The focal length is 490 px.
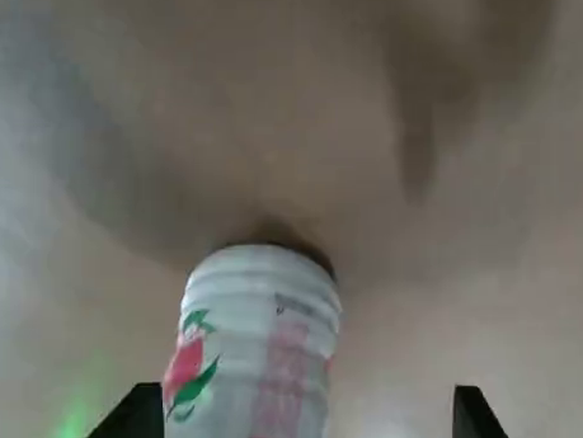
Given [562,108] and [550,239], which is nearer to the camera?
[562,108]

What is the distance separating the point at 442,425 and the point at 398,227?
0.817ft

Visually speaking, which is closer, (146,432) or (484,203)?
(146,432)

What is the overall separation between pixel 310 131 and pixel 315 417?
98 millimetres

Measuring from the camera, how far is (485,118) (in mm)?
137

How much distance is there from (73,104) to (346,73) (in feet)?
0.273

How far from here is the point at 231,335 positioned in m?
0.174

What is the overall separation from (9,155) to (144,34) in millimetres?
77

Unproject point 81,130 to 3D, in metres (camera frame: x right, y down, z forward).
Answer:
(-0.066, -0.028, 0.163)

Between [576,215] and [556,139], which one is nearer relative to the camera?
[556,139]

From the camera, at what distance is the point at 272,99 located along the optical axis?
0.470 ft

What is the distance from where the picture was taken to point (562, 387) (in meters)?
0.281

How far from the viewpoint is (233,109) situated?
0.148 m

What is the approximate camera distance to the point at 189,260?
0.216m

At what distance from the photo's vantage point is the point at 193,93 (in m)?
0.145

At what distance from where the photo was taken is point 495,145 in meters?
0.145

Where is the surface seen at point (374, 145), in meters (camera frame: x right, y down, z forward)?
(0.026, -0.023, 0.151)

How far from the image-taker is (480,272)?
19.7 cm

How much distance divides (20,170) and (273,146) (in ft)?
0.306

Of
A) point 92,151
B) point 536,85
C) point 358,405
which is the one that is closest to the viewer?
point 536,85

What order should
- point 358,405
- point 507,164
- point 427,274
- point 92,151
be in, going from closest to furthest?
1. point 507,164
2. point 92,151
3. point 427,274
4. point 358,405

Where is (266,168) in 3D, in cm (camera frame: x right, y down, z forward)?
(-0.8, -1.7, 16.5)

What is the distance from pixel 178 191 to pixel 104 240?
0.172ft
